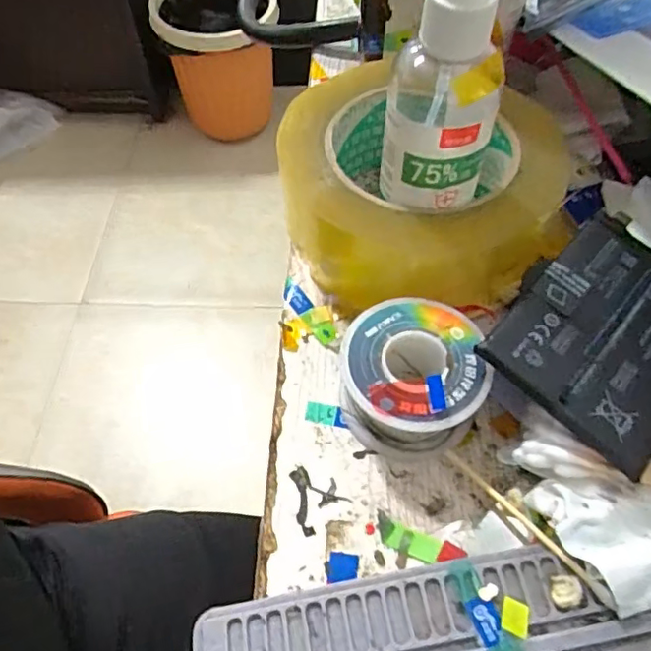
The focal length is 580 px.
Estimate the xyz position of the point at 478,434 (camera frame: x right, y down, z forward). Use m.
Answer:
(0.060, 0.042, 0.227)

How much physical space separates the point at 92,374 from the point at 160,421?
0.173 meters

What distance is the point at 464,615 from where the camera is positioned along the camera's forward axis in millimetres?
185

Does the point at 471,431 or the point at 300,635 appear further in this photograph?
the point at 471,431

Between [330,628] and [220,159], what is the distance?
137.9cm

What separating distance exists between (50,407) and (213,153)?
0.732 m

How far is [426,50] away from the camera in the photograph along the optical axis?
0.639 feet

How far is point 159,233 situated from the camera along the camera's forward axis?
1.240 meters

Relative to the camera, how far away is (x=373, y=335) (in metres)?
0.217

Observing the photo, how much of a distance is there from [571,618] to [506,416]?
74 millimetres

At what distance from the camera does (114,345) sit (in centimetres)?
113.6

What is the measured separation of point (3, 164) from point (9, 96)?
17.0 centimetres

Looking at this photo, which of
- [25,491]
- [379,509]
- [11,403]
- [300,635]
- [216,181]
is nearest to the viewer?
[300,635]

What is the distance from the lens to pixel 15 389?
42.50 inches

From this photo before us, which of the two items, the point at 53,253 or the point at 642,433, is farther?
the point at 53,253

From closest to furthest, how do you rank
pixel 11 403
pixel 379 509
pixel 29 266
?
pixel 379 509, pixel 11 403, pixel 29 266

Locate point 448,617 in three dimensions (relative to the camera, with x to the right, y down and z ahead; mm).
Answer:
(39, 93, 186)

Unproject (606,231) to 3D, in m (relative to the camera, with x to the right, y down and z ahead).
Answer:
(0.111, -0.037, 0.230)

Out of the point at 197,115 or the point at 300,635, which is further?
the point at 197,115

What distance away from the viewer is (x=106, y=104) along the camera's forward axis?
149.4 cm

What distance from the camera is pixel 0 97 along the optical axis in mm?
1366

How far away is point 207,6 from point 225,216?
604 millimetres

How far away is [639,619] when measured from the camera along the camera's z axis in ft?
0.594
